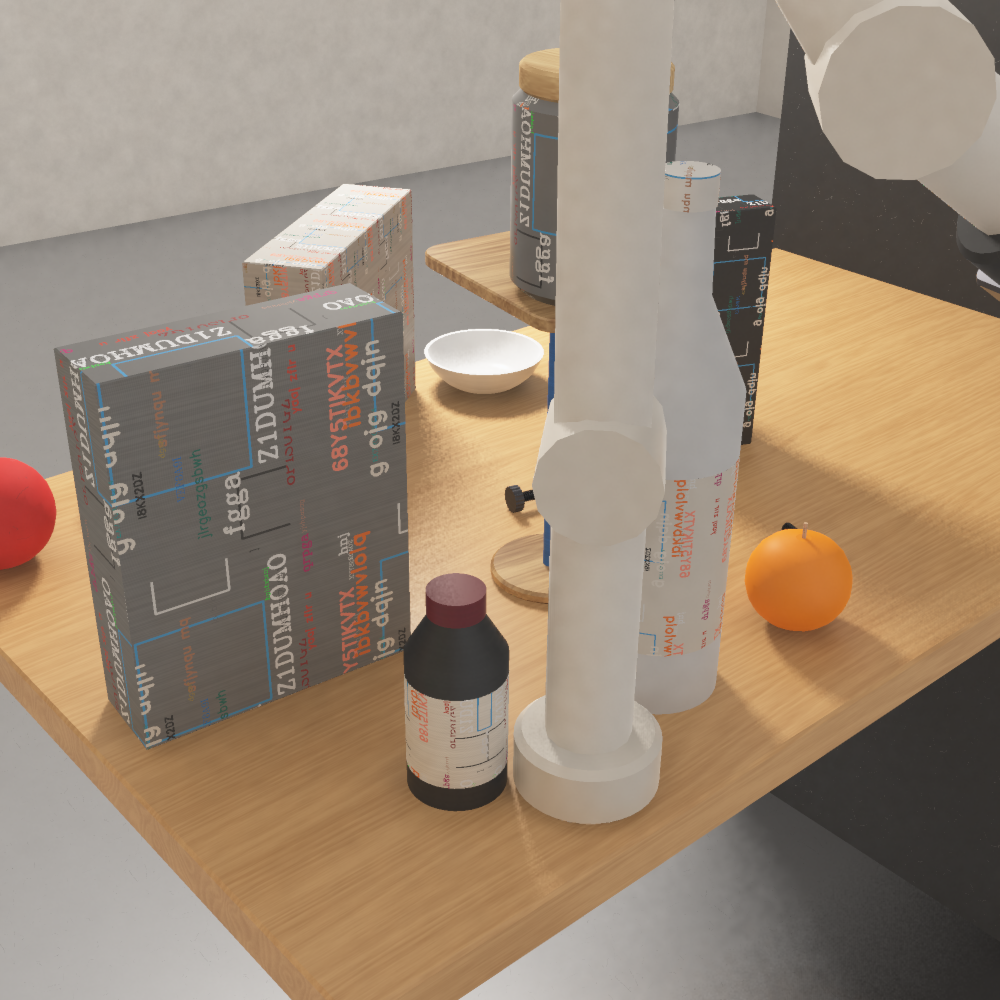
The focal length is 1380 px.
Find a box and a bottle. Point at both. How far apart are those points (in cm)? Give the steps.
Box: at (241, 503), depth ≈ 72.2 cm
Bottle: at (456, 698), depth ≈ 67.6 cm
Difference across the image ≈ 14.8 cm
Depth difference = 72.2 - 67.6 = 4.6 cm
Total distance = sqrt(difference across the image^2 + depth difference^2) = sqrt(14.8^2 + 4.6^2) = 15.5 cm
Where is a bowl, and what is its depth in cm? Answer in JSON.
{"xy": [484, 359], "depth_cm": 121.1}
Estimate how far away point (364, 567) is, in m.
0.789
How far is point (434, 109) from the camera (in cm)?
433.0
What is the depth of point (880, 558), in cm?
93.6
